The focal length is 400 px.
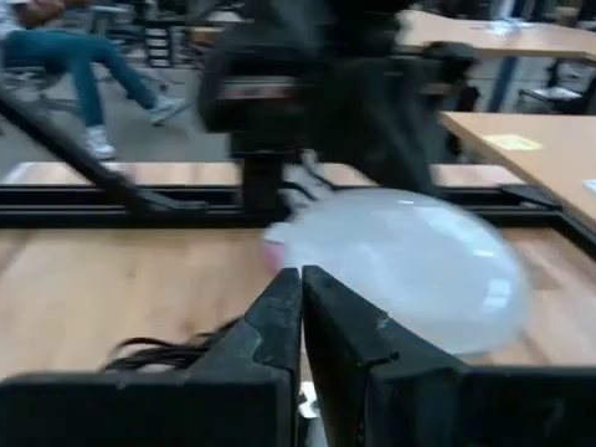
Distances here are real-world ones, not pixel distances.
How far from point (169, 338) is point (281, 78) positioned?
0.224 metres

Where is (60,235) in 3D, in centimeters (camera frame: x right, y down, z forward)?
(-25.4, 1.3, 40.9)

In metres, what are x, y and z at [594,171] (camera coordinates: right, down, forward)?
(0.476, -0.083, 0.686)

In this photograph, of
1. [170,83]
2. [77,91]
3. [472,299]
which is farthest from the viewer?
[170,83]

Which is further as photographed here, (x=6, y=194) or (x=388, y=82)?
(x=6, y=194)

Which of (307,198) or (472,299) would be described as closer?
(472,299)

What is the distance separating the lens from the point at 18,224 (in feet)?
1.347

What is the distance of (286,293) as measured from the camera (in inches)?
3.41

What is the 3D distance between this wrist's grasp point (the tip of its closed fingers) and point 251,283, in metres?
0.276

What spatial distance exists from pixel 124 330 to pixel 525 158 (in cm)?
69.2

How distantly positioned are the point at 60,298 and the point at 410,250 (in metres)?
0.317

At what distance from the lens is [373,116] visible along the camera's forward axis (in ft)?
0.655

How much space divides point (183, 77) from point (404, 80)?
3.224 metres

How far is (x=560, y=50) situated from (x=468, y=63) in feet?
6.421

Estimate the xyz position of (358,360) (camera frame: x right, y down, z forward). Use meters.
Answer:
(0.009, 0.022, 0.064)

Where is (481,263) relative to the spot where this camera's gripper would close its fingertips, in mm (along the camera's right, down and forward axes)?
(62, -4, 37)

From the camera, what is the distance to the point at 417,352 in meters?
0.064

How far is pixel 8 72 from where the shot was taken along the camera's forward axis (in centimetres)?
214.4

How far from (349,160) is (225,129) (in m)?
0.068

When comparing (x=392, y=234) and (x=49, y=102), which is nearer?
(x=392, y=234)

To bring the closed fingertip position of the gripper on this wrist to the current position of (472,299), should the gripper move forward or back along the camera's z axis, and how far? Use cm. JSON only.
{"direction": "forward", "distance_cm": 3.0}

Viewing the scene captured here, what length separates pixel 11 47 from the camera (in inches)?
81.27

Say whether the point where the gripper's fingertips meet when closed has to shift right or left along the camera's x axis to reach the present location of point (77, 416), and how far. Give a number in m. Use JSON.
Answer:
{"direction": "left", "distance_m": 0.020}

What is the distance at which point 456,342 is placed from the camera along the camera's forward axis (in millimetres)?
134

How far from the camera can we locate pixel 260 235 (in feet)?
1.474

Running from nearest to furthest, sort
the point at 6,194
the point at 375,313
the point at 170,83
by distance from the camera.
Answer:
the point at 375,313
the point at 6,194
the point at 170,83

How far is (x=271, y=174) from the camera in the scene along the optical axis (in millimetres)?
441
